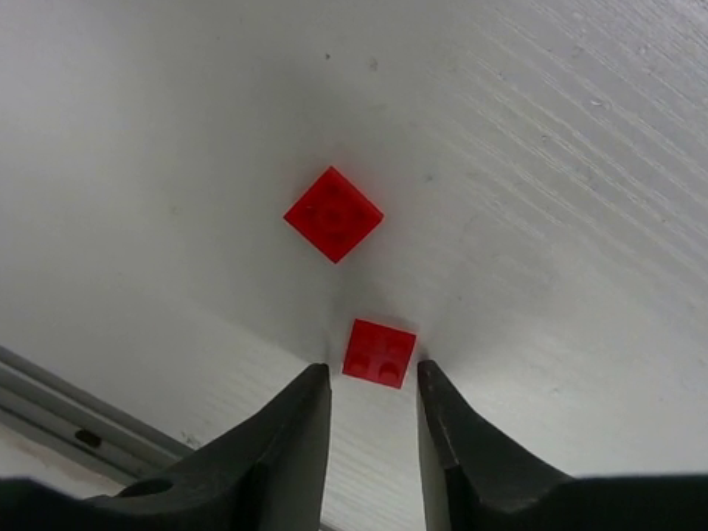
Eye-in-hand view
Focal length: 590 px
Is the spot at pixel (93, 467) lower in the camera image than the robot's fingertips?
yes
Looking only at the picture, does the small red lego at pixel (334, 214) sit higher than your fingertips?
yes
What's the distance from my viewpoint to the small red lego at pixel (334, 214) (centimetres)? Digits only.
12.9
